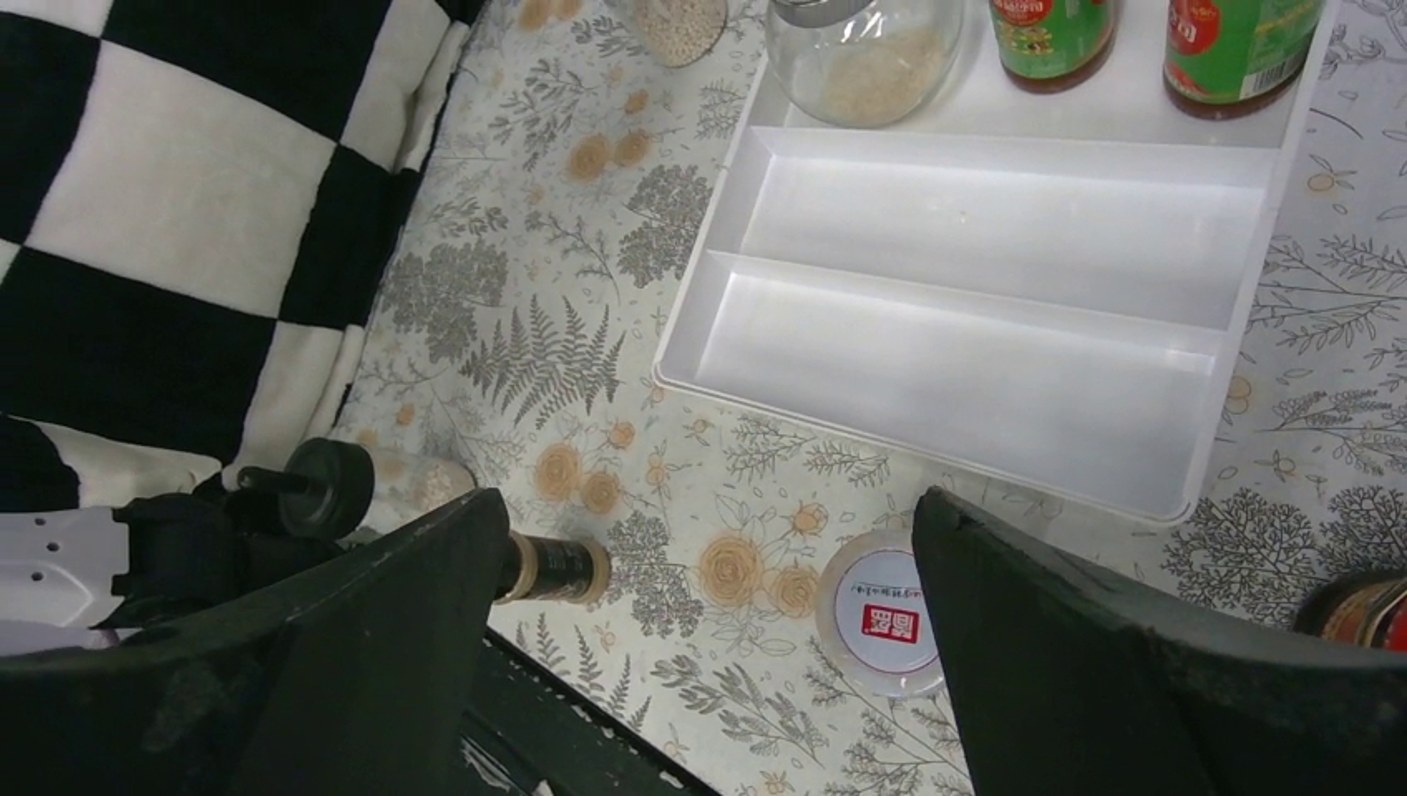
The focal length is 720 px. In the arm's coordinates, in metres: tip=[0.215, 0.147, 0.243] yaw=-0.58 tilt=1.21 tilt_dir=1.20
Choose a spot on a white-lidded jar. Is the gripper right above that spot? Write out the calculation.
White-lidded jar: at (871, 612)
Going straight down, the gripper lands at: (954, 560)
Offset right in the picture: about -0.012 m
Offset up in the picture: about -0.023 m
Picture right, in the arm's axes = (cos(yaw), sin(yaw)) = (cos(-0.58), sin(-0.58)) = (0.836, -0.548)
Picture up, in the arm's axes = (-sin(yaw), cos(yaw)) = (0.548, 0.836)
Move = offset right * picture right + offset up * picture up = -0.012 * (0.836, -0.548) + (-0.023) * (0.548, 0.836) = (-0.023, -0.013) m
New position = tip + move = (0.215, 0.147) + (-0.023, -0.013) = (0.192, 0.134) m
Length of the move = sqrt((-0.023)^2 + (-0.013)^2) = 0.026 m
Lined up (within 0.02 m)? 0.026 >= 0.02, so no
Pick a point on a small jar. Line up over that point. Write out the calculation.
Small jar: at (861, 53)
Going straight down, the gripper lands at: (954, 560)
Offset right in the picture: about -0.006 m
Offset up in the picture: about 0.246 m
Picture right, in the arm's axes = (cos(yaw), sin(yaw)) = (cos(-0.58), sin(-0.58)) = (0.836, -0.548)
Picture up, in the arm's axes = (-sin(yaw), cos(yaw)) = (0.548, 0.836)
Move = offset right * picture right + offset up * picture up = -0.006 * (0.836, -0.548) + 0.246 * (0.548, 0.836) = (0.130, 0.209) m
New position = tip + move = (0.215, 0.147) + (0.130, 0.209) = (0.345, 0.356) m
Length of the move = sqrt(0.130^2 + 0.209^2) = 0.246 m
Lined up already (within 0.02 m)? 0.246 >= 0.02, so no
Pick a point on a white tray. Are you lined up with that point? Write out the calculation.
White tray: at (969, 286)
Going straight down, the gripper lands at: (954, 560)
Offset right in the picture: about 0.022 m
Offset up in the picture: about 0.140 m
Picture right, in the arm's axes = (cos(yaw), sin(yaw)) = (cos(-0.58), sin(-0.58)) = (0.836, -0.548)
Picture up, in the arm's axes = (-sin(yaw), cos(yaw)) = (0.548, 0.836)
Move = offset right * picture right + offset up * picture up = 0.022 * (0.836, -0.548) + 0.140 * (0.548, 0.836) = (0.095, 0.105) m
New position = tip + move = (0.215, 0.147) + (0.095, 0.105) = (0.310, 0.252) m
Length of the move = sqrt(0.095^2 + 0.105^2) = 0.142 m
Lined up (within 0.02 m)? 0.142 >= 0.02, so no
